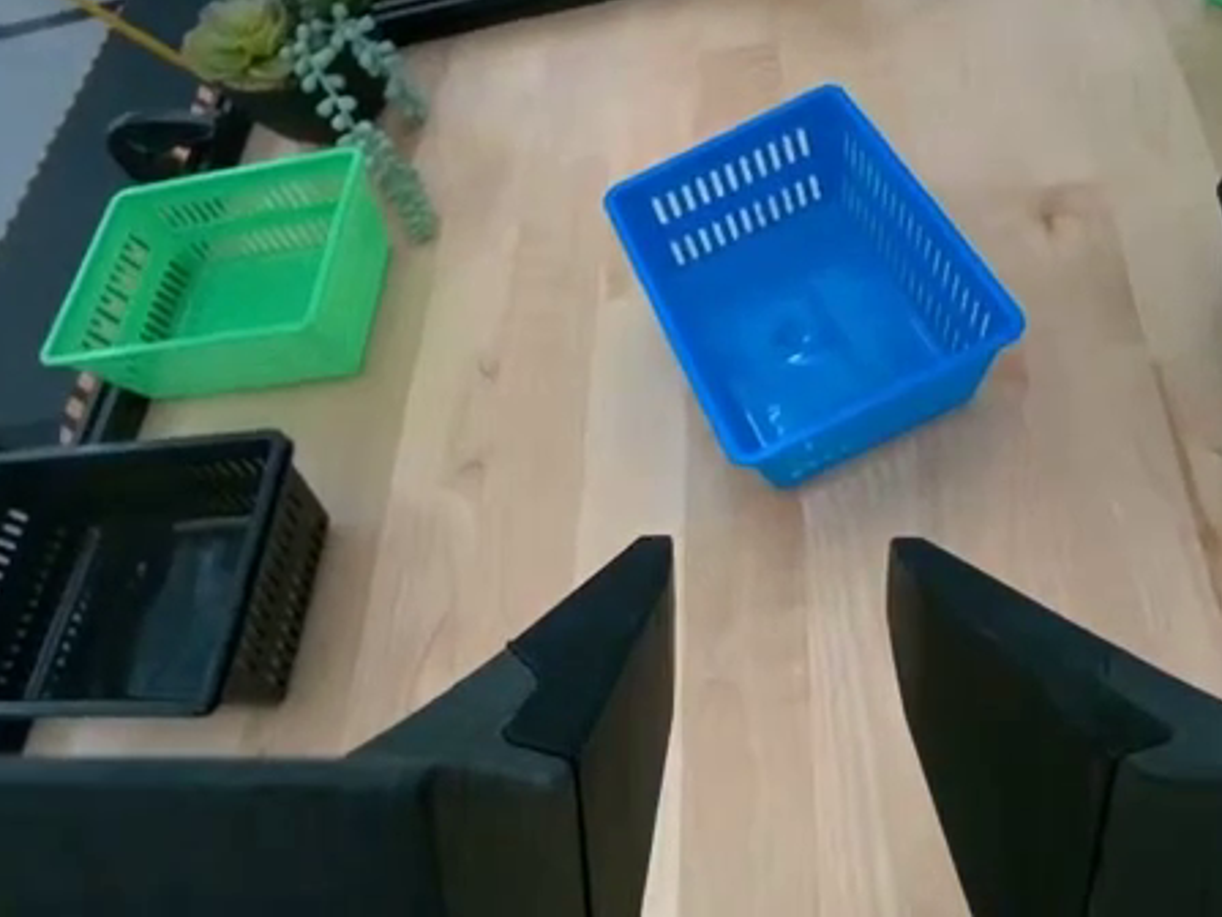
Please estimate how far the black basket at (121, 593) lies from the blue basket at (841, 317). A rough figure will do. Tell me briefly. Looks like 35 cm.
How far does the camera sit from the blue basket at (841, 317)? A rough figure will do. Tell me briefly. Somewhere near 39 cm.
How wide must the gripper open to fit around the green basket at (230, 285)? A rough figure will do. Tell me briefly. Close to 15 cm.
